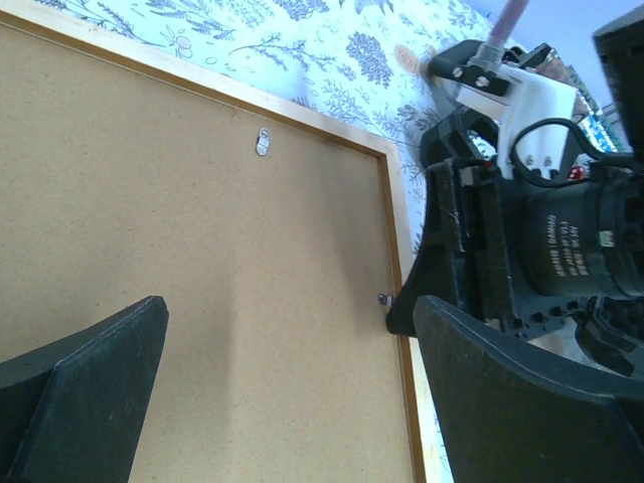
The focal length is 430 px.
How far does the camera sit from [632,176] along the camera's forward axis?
7.65 inches

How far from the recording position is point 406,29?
18.94 inches

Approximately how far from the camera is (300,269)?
0.284 metres

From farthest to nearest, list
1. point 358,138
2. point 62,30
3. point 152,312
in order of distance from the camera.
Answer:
point 358,138 > point 62,30 > point 152,312

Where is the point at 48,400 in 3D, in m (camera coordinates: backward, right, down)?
(-0.075, -0.050, 0.029)

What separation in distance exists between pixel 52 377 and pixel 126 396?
36mm

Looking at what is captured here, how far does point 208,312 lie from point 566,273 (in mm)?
181

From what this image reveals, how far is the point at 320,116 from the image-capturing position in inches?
13.29

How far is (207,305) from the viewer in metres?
0.239

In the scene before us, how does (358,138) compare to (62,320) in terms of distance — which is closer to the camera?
(62,320)

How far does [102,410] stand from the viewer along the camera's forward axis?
96 millimetres

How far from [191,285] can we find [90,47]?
15.2 cm

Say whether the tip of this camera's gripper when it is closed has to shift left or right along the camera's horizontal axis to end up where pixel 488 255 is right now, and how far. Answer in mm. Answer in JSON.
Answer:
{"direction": "right", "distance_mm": 94}

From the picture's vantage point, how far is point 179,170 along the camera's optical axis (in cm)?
25.6

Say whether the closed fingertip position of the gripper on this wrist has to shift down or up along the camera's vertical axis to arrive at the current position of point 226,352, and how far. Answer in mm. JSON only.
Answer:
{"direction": "down", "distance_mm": 41}

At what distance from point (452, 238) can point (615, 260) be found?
0.230 ft

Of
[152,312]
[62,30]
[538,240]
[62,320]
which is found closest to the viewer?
[152,312]

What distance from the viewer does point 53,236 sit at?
8.01 inches

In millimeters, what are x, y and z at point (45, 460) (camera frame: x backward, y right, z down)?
(-74, -50, 39)

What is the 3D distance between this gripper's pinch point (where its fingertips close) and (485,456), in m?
0.075

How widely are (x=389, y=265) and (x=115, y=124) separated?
0.213m

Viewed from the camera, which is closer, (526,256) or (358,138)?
(526,256)

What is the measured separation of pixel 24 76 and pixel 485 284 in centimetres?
26.4

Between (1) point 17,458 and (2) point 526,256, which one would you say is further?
(2) point 526,256

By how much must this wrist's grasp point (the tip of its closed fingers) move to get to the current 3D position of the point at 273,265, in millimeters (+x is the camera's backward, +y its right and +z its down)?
(-124, -21, -5)

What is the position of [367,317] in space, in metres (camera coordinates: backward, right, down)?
(-0.306, 0.032, 0.053)

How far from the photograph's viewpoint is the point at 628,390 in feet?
0.217
